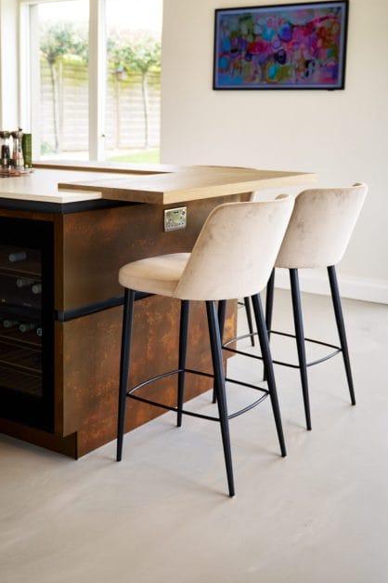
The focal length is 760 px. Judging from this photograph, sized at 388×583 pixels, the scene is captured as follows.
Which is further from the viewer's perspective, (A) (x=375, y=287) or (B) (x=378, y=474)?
(A) (x=375, y=287)

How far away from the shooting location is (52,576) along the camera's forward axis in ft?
6.79

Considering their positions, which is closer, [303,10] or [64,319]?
[64,319]

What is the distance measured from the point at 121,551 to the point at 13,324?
36.6 inches

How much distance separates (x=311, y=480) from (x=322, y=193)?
41.8 inches

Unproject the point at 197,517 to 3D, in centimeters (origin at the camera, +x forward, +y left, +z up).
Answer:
(240, -1, -69)

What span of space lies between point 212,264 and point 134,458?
817 millimetres

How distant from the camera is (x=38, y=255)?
258 centimetres

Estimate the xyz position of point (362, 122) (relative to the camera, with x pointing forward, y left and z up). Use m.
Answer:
(5.06, -1.13, 1.13)

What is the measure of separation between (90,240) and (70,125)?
446 cm

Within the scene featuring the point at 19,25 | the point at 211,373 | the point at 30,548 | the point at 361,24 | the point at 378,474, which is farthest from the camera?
the point at 19,25

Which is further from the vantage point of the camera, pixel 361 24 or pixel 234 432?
pixel 361 24

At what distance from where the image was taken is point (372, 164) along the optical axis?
5082 mm

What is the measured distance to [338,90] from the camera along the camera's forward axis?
5087mm

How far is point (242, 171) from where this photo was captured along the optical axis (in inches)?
134

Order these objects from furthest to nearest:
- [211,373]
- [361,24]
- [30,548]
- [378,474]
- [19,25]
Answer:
[19,25] > [361,24] > [211,373] > [378,474] > [30,548]

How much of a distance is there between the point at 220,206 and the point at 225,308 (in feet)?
2.80

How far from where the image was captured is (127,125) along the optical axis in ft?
21.0

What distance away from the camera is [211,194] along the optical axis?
2.57 metres

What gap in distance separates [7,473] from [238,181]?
131 centimetres

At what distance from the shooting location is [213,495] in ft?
8.31

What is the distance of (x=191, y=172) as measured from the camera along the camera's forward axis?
3.24 metres

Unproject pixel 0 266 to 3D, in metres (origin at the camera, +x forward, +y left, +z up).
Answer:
(2.72, 0.70, 0.09)
